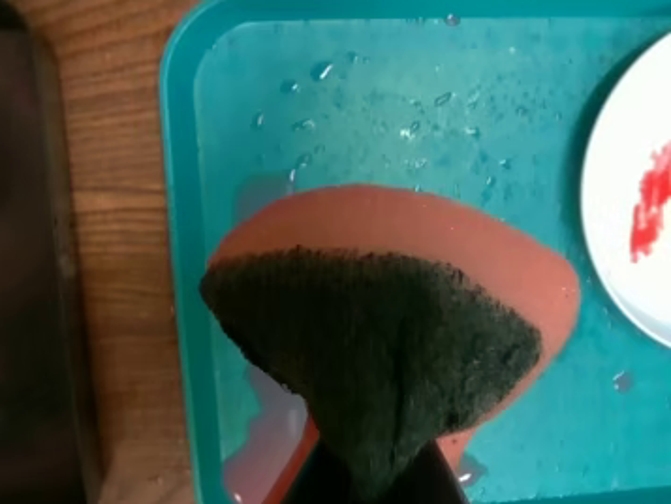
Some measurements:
What's the camera depth reading for the spot at pixel 438,469? Round it. Write numbers in words.

eight centimetres

The spot at pixel 10,10 or the spot at pixel 645,333: which one is farther away from the camera?

the spot at pixel 645,333

What distance separates the spot at pixel 634,247 from the camera? Round it. Write numbers in words.

thirty-three centimetres

Depth to the spot at pixel 331,456, please. Round it. Write numbers in words.

eight centimetres

21 centimetres — is the spot at pixel 57,450 closer than that to the camera?

no

Length of the straight line joining the spot at pixel 117,19 and the spot at pixel 645,333? Round it. Write numbers in words.

thirty-three centimetres

